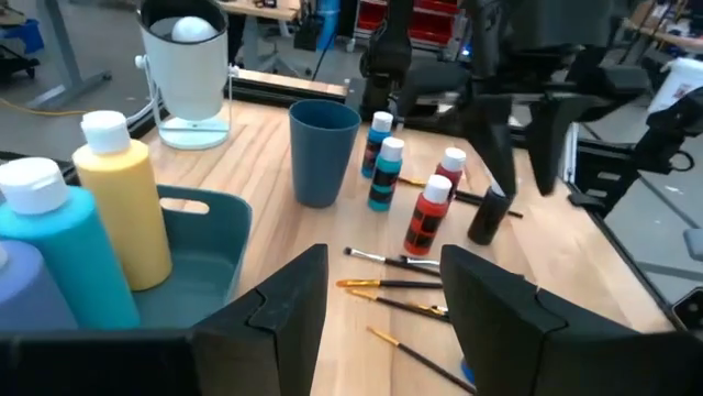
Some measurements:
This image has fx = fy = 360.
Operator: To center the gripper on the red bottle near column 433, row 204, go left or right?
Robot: Right.
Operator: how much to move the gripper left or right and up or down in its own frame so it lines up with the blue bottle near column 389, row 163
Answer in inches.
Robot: Right 1.3 in; down 2.1 in.
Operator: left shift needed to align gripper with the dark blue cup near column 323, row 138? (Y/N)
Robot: Y.
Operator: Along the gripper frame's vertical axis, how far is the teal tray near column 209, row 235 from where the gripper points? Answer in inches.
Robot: Down 4.0 in.
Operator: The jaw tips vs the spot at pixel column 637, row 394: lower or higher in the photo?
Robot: Higher.
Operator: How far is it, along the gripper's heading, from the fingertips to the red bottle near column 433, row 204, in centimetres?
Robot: 26.5 cm.
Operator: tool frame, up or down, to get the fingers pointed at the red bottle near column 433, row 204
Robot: Down.
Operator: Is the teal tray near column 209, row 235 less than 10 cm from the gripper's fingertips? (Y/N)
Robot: N.
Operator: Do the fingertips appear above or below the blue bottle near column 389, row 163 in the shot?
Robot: Below.
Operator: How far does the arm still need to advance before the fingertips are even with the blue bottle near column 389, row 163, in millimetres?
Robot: 338 mm.
